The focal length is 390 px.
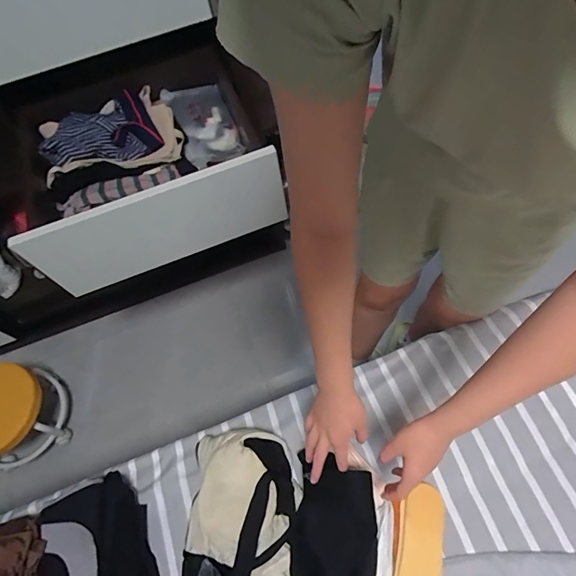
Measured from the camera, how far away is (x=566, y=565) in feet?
1.715

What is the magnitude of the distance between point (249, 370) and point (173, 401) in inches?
10.06

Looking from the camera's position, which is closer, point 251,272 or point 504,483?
point 504,483

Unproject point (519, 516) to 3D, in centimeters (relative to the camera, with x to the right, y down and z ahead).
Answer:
(35.2, 34.8, 56.4)

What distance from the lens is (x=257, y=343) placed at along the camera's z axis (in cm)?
128.7

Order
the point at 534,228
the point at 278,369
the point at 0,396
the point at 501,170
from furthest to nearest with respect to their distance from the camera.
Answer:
the point at 278,369 > the point at 0,396 > the point at 534,228 > the point at 501,170

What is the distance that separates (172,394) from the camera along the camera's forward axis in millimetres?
1213

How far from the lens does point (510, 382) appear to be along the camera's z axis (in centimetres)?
36.6

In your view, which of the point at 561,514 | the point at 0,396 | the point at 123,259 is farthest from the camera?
the point at 0,396

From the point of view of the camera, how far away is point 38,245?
0.679m

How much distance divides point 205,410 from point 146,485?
557mm

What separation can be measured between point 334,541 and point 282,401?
0.813 ft

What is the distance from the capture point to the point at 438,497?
1.932 feet

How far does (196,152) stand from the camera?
33.58 inches

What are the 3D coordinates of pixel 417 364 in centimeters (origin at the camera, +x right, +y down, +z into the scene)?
(23.5, 14.1, 69.1)

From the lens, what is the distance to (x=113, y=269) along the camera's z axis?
0.791 meters

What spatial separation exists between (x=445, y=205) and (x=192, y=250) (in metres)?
0.510

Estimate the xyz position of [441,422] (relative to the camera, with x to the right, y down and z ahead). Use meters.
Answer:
(0.168, 0.148, 0.413)

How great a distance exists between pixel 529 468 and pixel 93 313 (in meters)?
1.347

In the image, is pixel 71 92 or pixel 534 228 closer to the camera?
pixel 534 228

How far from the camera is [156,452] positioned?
0.687 meters

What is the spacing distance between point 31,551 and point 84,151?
2.356ft
